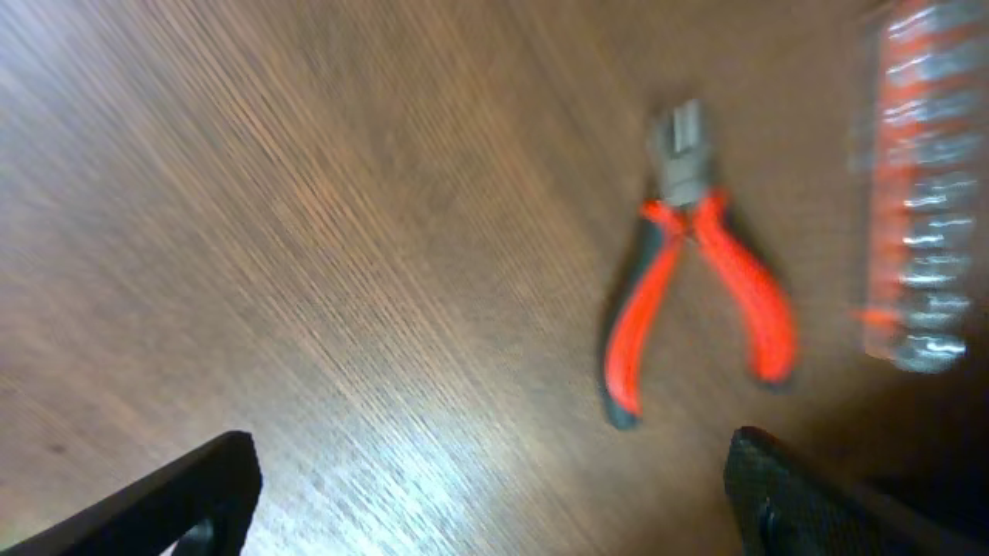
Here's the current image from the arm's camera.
- Which side of the fingers is the orange-and-black long-nose pliers on, and how far over?
[1] right 63 mm
[2] left 63 mm
- 1
- how far do the fingers have to go forward to get to the orange-and-black long-nose pliers
[1] 87 mm
[2] 52 mm
- 1
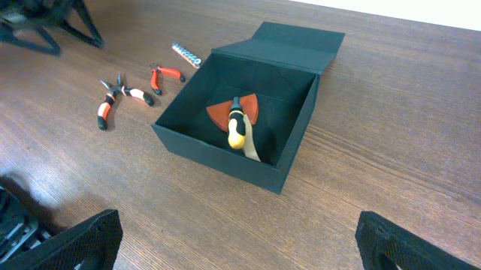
- Which side of the fingers is the black-and-yellow stubby screwdriver at (236, 130) on, and how far over? Measure in millimeters.
- Left 5 mm.
- how far do the fingers have to go forward to get to the black-and-yellow stubby screwdriver at (236, 130)
[1] 68 mm
[2] 271 mm
[3] 136 mm
- 2
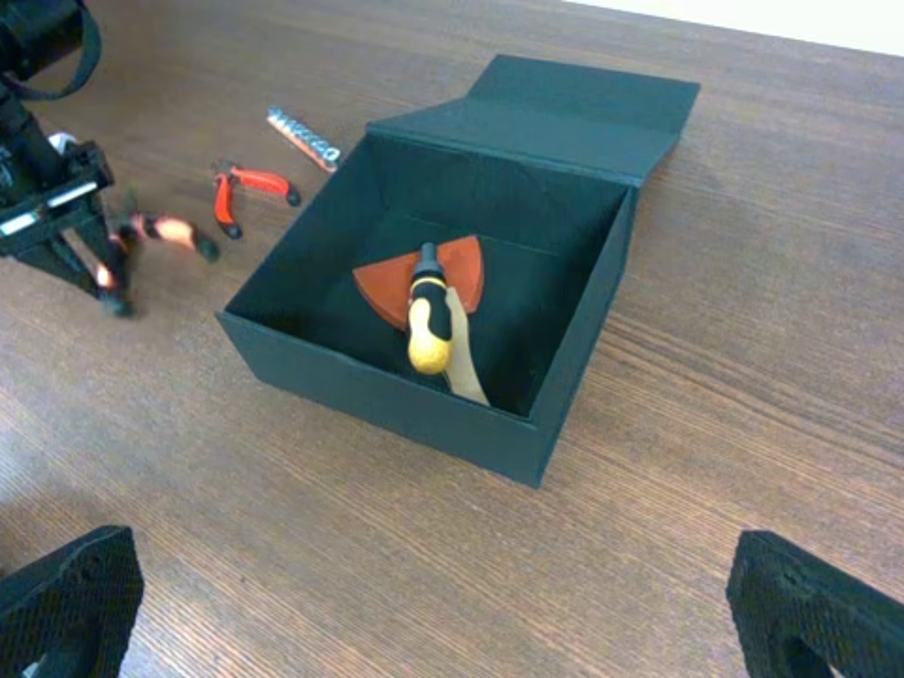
- Which side of the fingers is the black-and-yellow stubby screwdriver on, and how far over? Measure in millimeters.
- Left 5 mm.
- how far do the fingers have to go forward to get to the black-and-yellow stubby screwdriver
[1] 298 mm
[2] 450 mm
[3] 679 mm
- 1
